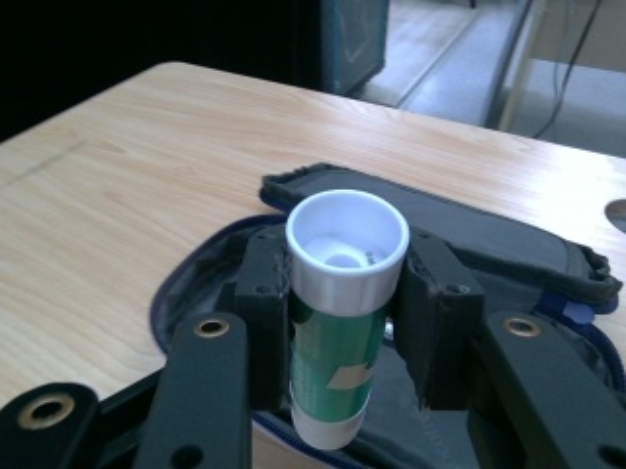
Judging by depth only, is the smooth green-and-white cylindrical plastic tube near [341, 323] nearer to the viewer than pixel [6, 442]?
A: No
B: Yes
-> A
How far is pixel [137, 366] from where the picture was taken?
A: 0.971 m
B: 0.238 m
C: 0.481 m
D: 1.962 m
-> B
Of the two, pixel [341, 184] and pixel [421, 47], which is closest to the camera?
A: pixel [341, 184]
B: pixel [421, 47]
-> A
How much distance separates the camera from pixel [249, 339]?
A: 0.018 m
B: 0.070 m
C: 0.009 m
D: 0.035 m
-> B
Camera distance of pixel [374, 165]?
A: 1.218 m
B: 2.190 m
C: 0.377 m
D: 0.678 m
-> C
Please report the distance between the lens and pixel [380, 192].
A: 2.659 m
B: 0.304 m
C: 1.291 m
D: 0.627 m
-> B
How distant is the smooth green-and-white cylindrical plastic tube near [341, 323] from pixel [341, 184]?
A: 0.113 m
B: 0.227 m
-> B
